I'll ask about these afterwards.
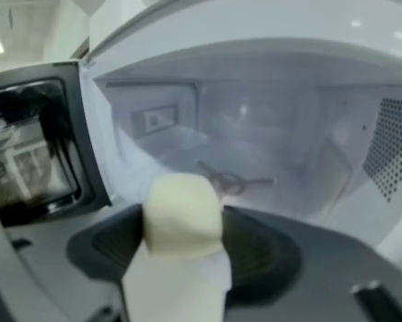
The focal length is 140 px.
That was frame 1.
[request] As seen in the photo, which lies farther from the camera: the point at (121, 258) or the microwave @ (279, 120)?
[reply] microwave @ (279, 120)
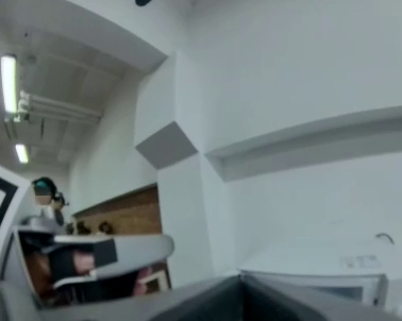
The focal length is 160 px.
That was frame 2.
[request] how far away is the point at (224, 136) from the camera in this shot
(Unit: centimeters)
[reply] 81.1
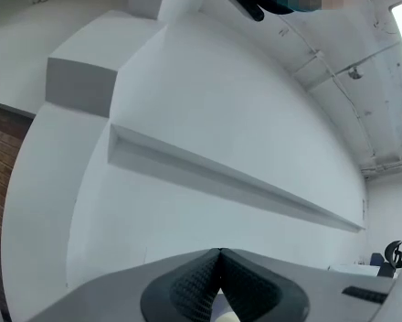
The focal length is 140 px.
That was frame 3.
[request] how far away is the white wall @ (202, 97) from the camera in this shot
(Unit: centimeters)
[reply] 79.5
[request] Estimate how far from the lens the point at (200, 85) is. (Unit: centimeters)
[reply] 81.7
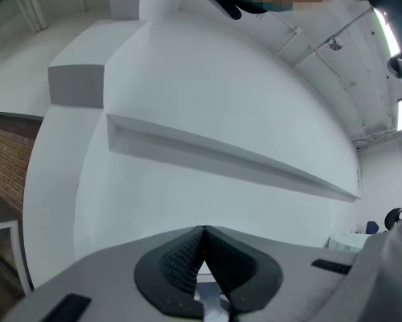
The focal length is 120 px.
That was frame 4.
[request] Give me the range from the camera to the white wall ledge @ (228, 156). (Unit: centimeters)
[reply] 80.5
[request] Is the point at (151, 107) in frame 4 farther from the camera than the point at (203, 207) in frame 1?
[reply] yes
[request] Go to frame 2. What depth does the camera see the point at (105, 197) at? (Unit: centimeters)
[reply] 195.1
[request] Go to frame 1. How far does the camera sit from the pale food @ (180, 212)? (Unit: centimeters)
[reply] 9.3
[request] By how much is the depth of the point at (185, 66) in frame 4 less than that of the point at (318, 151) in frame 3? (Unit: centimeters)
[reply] 53.3
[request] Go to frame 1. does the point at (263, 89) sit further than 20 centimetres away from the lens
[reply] yes
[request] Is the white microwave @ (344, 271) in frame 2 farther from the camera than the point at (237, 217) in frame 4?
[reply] no
